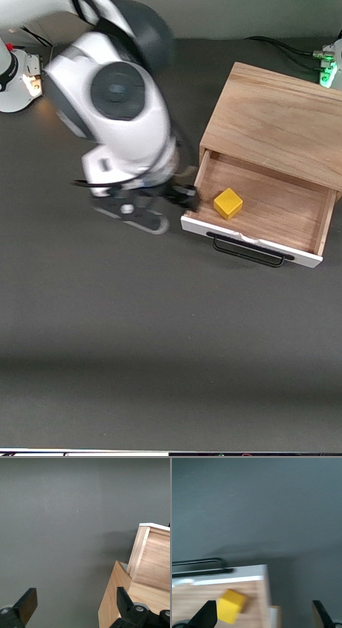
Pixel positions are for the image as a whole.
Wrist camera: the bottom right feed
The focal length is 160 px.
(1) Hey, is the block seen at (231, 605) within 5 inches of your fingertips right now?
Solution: No.
